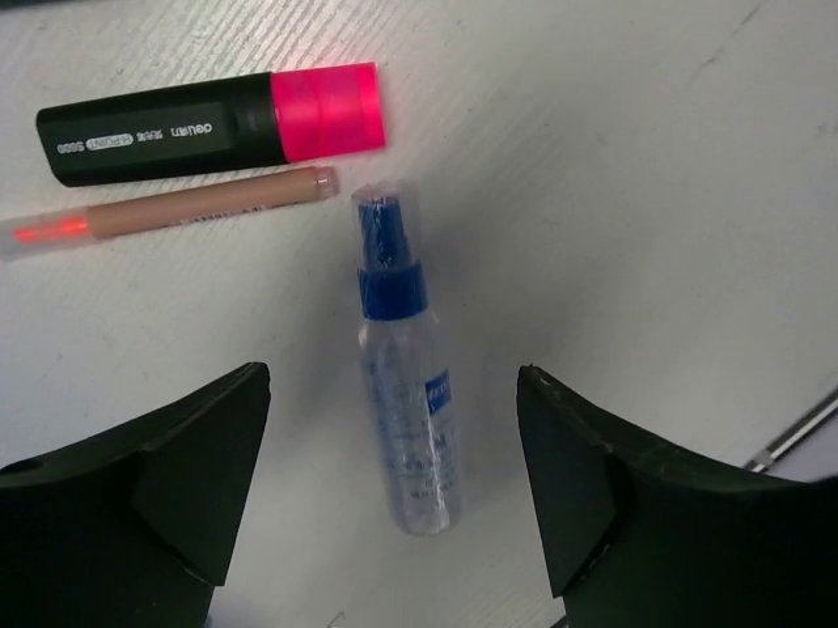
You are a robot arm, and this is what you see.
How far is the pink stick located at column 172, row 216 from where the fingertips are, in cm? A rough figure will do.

9 cm.

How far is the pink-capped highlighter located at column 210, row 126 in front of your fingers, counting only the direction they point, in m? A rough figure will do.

0.06 m.

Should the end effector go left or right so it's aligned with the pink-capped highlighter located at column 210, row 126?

Left.

